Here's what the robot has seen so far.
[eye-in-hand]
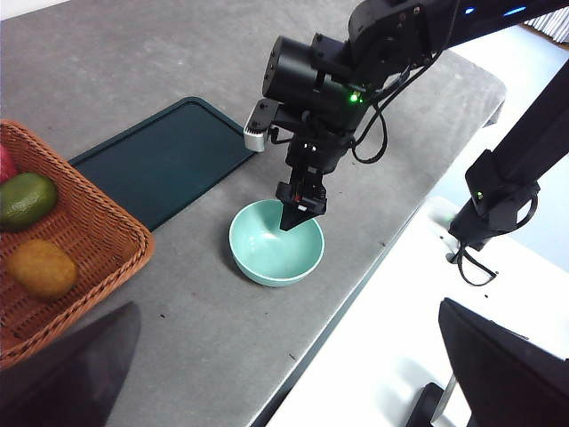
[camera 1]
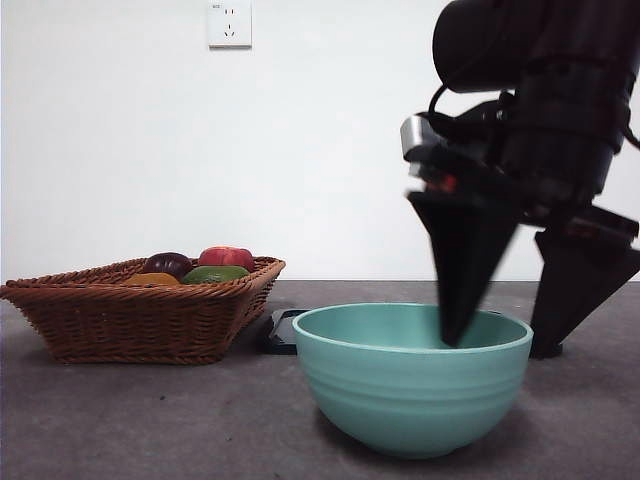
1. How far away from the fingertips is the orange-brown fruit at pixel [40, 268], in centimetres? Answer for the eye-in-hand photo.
39.9
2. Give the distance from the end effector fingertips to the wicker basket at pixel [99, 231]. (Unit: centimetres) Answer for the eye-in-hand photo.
43.6
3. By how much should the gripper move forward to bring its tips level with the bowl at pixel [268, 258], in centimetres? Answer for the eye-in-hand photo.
38.2
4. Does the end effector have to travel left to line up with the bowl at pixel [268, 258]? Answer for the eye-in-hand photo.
yes
